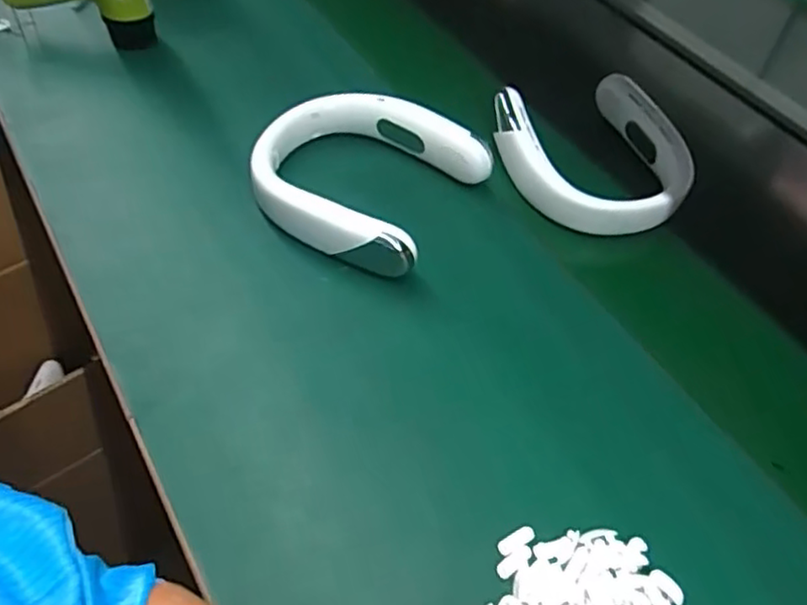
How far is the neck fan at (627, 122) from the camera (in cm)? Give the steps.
Opposite edges: (499, 154), (691, 154)
Physical span ≈ 20.4 cm
Apparent span = 691 − 499 = 192 px
Focal length ≈ 660 px
Depth = focal length × physical span ÷ apparent span = 660 × 20.4 ÷ 192 = 70.1 cm
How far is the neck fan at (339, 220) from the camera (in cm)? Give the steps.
Opposite edges: (251, 180), (491, 156)
Physical span ≈ 23.1 cm
Apparent span = √((491 − 251)² + (180 − 156)²) = 241 px
Depth = focal length × physical span ÷ apparent span = 660 × 23.1 ÷ 241 = 63.3 cm
